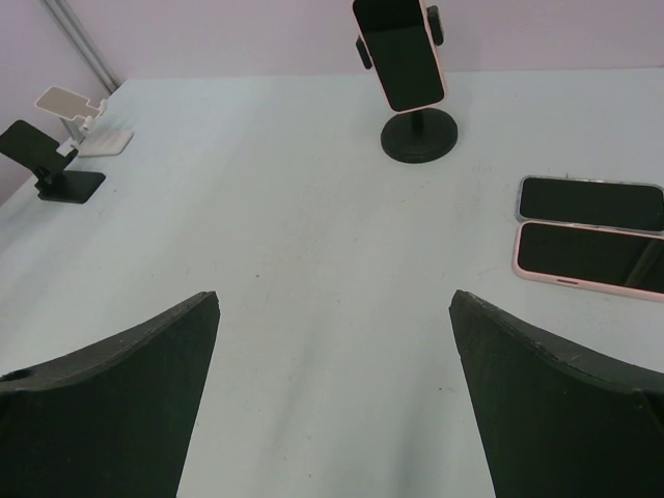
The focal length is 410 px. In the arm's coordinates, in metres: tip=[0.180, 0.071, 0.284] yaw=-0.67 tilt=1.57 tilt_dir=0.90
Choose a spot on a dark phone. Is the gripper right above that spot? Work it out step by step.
Dark phone: at (628, 206)
Spot straight below the gripper: (402, 460)
Error right in the image: about 0.276 m
Error up in the image: about 0.239 m
Image right, in the arm's axes = (cos(yaw), sin(yaw)) = (cos(-0.67), sin(-0.67)) = (0.784, -0.621)
Image up, in the arm's axes = (-sin(yaw), cos(yaw)) = (0.621, 0.784)
Move = error right * image right + error up * image up = 0.276 * (0.784, -0.621) + 0.239 * (0.621, 0.784) = (0.365, 0.016) m
Target = tip + move = (0.180, 0.071) + (0.365, 0.016) = (0.545, 0.087) m
Distance to move = sqrt(0.365^2 + 0.016^2) = 0.365 m
Lined up (within 0.02 m)? 0.365 >= 0.02, so no
